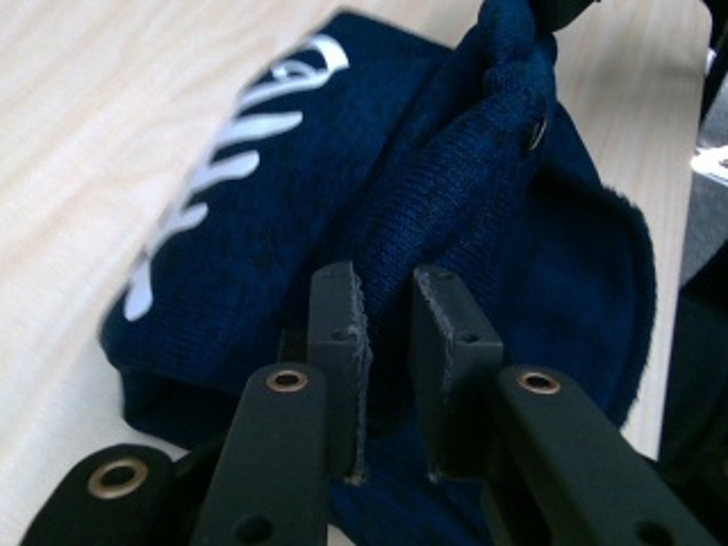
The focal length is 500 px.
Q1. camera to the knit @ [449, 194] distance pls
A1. The knit @ [449, 194] sits about 0.116 metres away.

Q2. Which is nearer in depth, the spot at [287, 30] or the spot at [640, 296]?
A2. Going with the spot at [640, 296].

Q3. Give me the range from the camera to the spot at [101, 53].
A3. I'd estimate 0.242 metres.

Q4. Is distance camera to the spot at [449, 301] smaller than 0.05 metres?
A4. No.

